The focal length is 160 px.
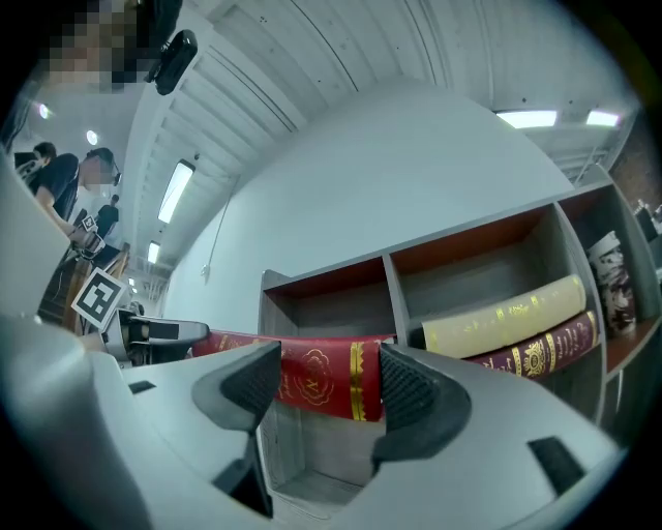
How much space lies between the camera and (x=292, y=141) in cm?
105.3

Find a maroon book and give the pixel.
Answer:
(543, 347)

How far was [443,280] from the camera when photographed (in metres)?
0.287

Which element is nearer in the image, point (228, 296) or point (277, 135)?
point (228, 296)

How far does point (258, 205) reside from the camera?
2.980 feet

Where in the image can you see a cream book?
(507, 316)

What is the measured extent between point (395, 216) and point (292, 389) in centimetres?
43.7

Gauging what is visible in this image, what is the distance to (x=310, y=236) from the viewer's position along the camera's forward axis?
556mm

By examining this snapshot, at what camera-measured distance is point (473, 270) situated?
0.844 feet

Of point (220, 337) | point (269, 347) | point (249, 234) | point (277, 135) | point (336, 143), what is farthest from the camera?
point (277, 135)

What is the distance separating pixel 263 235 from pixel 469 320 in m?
0.810

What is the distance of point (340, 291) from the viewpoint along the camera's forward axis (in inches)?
16.03

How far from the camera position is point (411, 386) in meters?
0.066

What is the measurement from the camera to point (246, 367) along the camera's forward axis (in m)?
0.069

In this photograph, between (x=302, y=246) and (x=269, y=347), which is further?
(x=302, y=246)

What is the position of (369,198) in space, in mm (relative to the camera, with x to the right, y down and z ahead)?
(126, -217, 473)

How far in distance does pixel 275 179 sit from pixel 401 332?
1.075 m

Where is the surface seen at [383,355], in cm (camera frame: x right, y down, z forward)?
(3.6, 6.2, 9.6)

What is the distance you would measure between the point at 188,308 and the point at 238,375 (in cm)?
173.6
